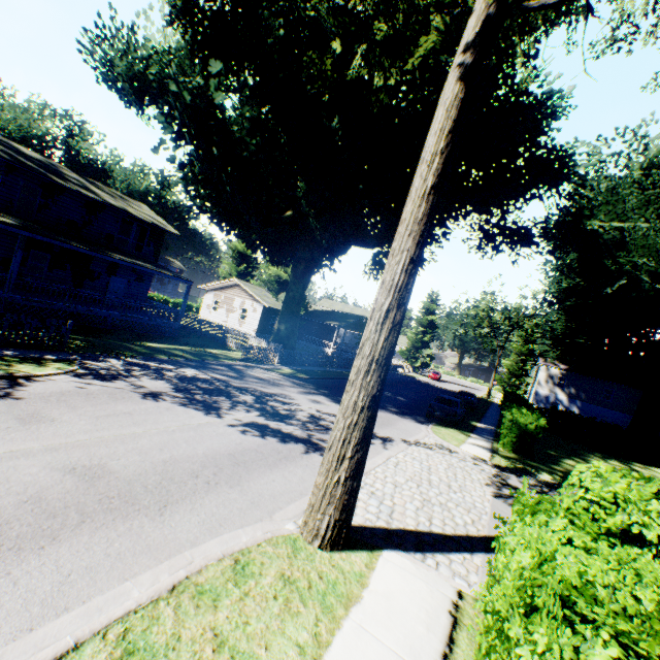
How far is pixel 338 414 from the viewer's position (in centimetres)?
599

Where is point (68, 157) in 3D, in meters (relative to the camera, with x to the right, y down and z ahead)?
(-59.81, -39.52, 75.50)

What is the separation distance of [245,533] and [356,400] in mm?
2985

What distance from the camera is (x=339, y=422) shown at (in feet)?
19.4

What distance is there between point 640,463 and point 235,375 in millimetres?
33420

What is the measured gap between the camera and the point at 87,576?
164 inches

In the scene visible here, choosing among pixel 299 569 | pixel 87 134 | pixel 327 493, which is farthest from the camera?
pixel 87 134

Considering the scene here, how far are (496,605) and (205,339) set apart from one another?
28.2m

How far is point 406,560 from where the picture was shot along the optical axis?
6.08 meters

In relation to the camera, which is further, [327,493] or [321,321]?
[321,321]

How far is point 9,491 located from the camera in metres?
5.21

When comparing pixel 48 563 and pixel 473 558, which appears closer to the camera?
pixel 48 563

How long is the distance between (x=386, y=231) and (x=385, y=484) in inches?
889

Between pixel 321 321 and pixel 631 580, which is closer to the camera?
pixel 631 580

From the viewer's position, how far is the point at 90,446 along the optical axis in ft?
23.4

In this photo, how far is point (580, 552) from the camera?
3.96 m

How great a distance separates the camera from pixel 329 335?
57.0m

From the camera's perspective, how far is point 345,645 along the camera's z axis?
410 centimetres

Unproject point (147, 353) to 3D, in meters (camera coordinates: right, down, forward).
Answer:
(-9.66, 1.23, 17.52)

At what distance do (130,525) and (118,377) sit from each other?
837cm

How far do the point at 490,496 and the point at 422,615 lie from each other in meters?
6.96

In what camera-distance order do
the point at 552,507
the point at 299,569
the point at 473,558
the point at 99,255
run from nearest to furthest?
the point at 552,507, the point at 299,569, the point at 473,558, the point at 99,255

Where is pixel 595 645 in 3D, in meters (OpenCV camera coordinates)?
(1.89, 2.25, 2.35)
